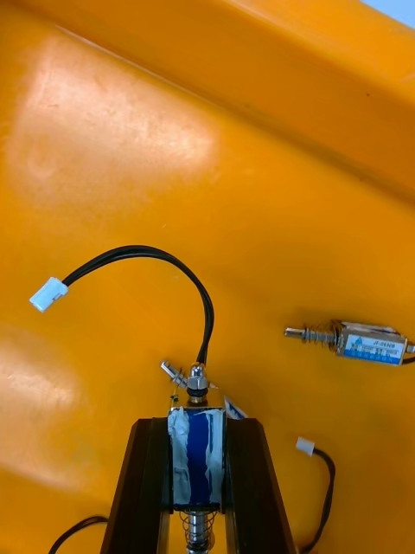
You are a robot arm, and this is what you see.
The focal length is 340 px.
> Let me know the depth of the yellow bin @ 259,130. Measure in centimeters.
15.1 cm from the camera.
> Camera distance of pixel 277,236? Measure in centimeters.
Roughly 15.8 cm from the viewpoint.
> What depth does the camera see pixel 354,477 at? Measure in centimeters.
The camera is 17.8 cm from pixel 354,477.
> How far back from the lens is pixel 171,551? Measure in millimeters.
Pixel 171,551 sits about 188 mm away.
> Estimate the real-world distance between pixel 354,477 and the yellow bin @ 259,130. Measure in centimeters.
Roughly 18.3 cm.
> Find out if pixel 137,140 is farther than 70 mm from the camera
Yep
